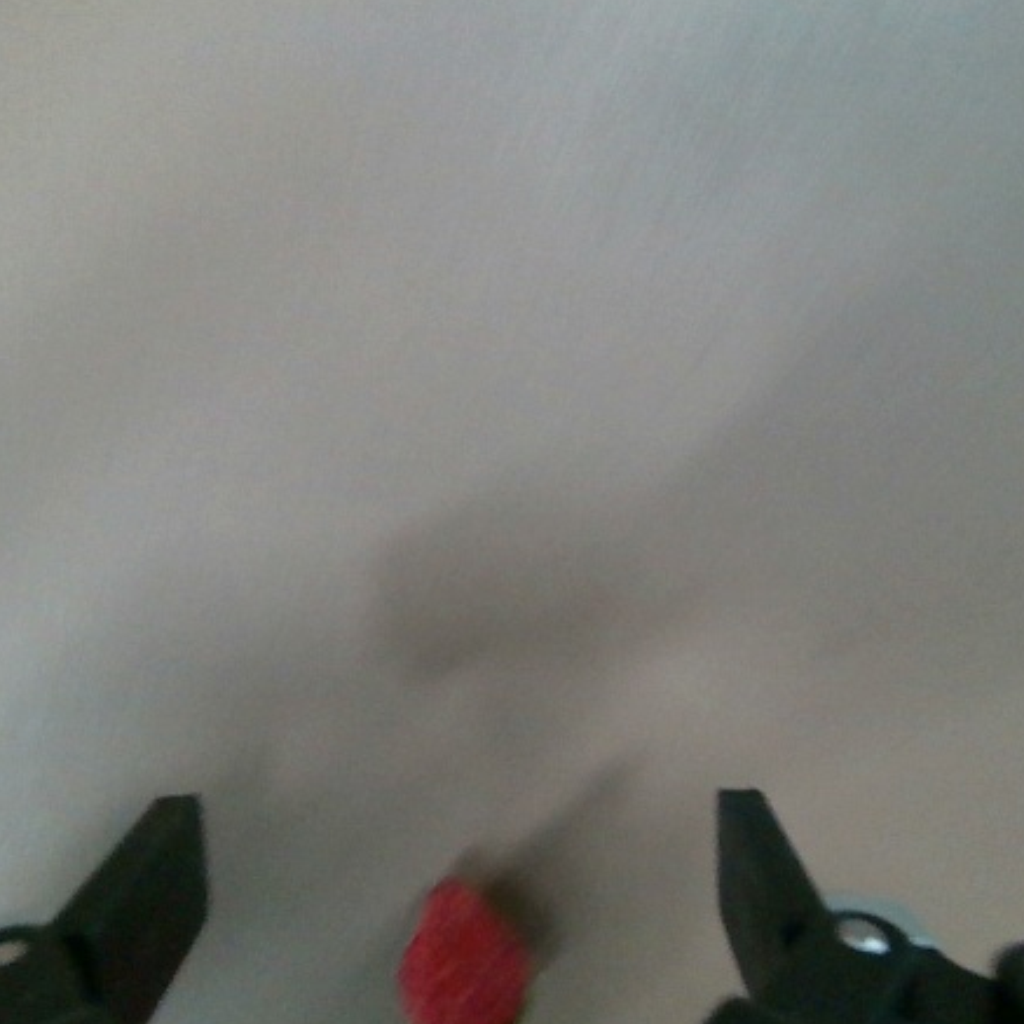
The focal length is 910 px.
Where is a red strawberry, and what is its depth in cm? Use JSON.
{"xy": [465, 966], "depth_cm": 21.0}
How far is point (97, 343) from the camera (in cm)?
20.5
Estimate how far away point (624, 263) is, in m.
0.200
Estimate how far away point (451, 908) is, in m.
0.217
